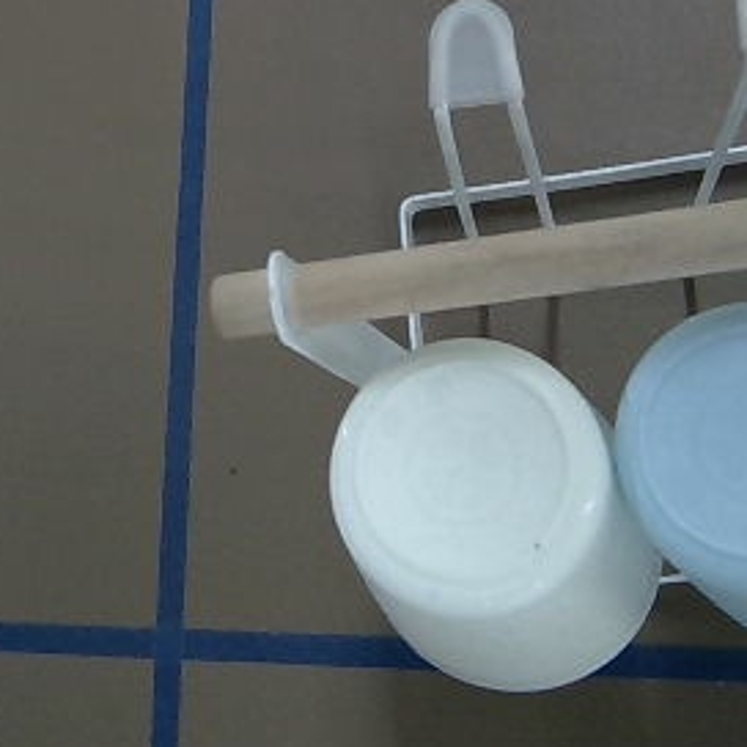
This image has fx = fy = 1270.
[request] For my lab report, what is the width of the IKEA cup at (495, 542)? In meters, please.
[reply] The breadth of the IKEA cup at (495, 542) is about 0.054 m.
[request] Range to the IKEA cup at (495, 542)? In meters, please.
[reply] From where the picture was taken, the IKEA cup at (495, 542) is about 0.245 m away.
